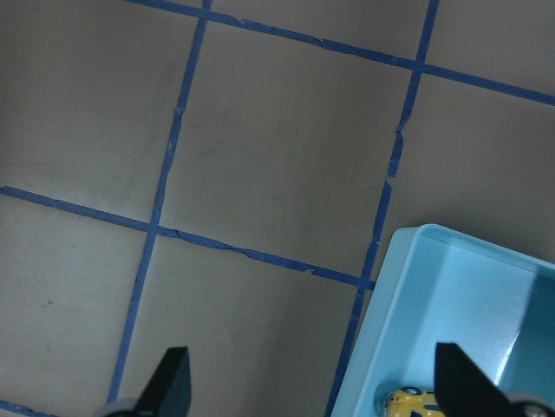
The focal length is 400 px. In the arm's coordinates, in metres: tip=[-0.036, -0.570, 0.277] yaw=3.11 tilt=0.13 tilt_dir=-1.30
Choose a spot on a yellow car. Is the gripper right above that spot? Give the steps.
Yellow car: pixel (409, 400)
Spot straight below the gripper: (301, 270)
Gap right in the picture ≈ 0.109 m
Gap up in the picture ≈ -0.132 m
Picture right, in the arm's axes = (cos(yaw), sin(yaw)) = (cos(3.11), sin(3.11)) = (-1.000, 0.032)
Picture up, in the arm's axes = (-sin(yaw), cos(yaw)) = (-0.032, -1.000)
Move = gap right × picture right + gap up × picture up = 0.109 × (-1.000, 0.032) + (-0.132) × (-0.032, -1.000) = (-0.105, 0.135) m
Goal = tip + move = (-0.036, -0.570) + (-0.105, 0.135) = (-0.141, -0.435) m
Length of the move = √((-0.105)² + 0.135²) = 0.171 m
Lined up (within 0.02 m)? 0.171 ≥ 0.02, so no
